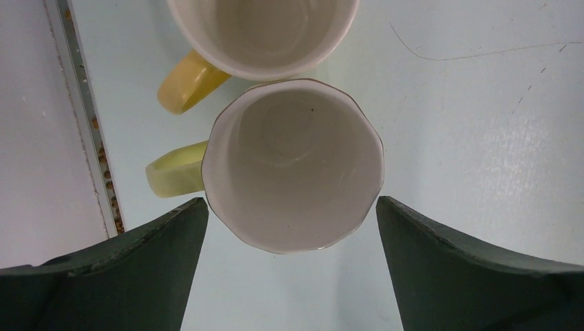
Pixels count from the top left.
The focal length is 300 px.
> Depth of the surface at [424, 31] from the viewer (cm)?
Around 22.2 cm.
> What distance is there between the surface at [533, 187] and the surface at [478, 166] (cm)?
Around 6.0 cm.
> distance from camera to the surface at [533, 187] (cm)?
Around 26.6 cm.
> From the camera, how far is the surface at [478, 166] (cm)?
Around 25.8 cm.
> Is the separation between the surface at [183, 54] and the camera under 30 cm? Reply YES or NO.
YES.
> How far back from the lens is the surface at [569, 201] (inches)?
Around 10.7 in.
